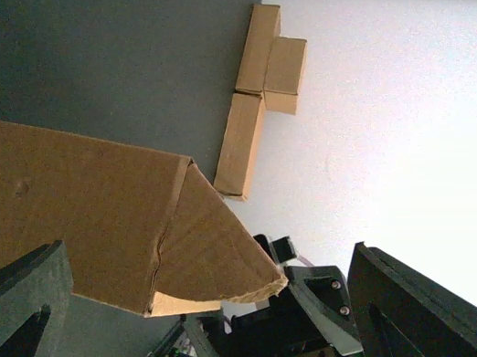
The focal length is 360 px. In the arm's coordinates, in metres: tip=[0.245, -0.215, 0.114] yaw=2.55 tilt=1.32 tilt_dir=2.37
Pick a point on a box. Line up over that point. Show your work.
Box: pixel (68, 211)
Going straight down, the gripper lands: left of the image
Error right in the image ≈ 0.013 m
Error up in the image ≈ -0.007 m
Image right, in the arm's axes = (cos(yaw), sin(yaw)) = (cos(2.55), sin(2.55)) = (-0.830, 0.558)
Image up, in the arm's axes = (-sin(yaw), cos(yaw)) = (-0.558, -0.830)
Move = error right · image right + error up · image up = 0.013 · (-0.830, 0.558) + (-0.007) · (-0.558, -0.830) = (-0.007, 0.013) m
Target = tip + move = (0.245, -0.215) + (-0.007, 0.013) = (0.238, -0.202) m
Length of the move = √((-0.007)² + 0.013²) = 0.015 m
Lined up before the move (within 0.02 m)? 0.015 < 0.02, so yes
